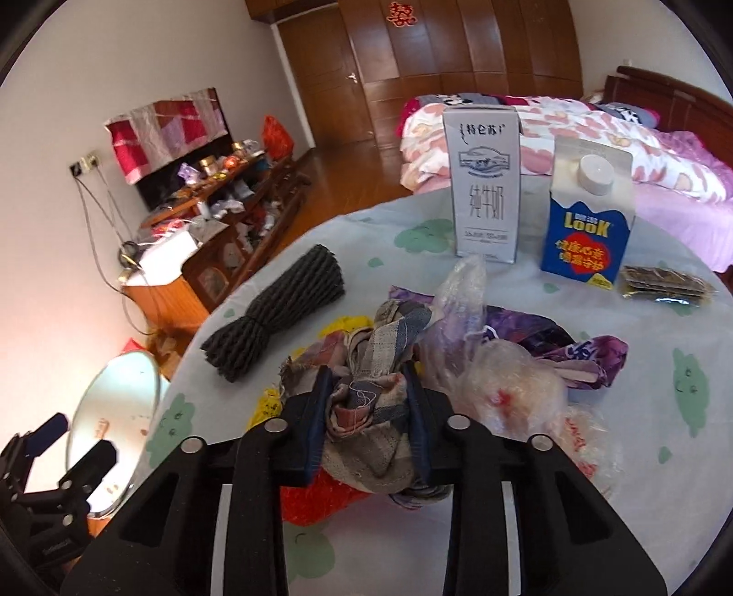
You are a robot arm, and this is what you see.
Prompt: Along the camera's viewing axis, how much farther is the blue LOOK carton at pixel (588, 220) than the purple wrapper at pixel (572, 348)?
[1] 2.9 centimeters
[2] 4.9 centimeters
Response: 1

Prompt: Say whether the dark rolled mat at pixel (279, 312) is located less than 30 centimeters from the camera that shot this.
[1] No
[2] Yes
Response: 2

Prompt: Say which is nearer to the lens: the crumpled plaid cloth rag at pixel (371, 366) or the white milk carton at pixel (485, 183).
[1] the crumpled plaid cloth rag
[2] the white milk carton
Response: 1

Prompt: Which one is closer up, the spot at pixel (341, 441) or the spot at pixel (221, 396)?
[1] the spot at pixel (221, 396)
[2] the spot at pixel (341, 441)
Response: 2

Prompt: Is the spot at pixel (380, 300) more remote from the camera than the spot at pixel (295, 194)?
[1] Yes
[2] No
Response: 2

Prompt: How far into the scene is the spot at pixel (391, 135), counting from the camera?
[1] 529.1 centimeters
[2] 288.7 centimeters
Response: 2

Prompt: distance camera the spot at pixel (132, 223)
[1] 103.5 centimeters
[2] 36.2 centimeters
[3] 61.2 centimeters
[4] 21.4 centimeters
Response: 1

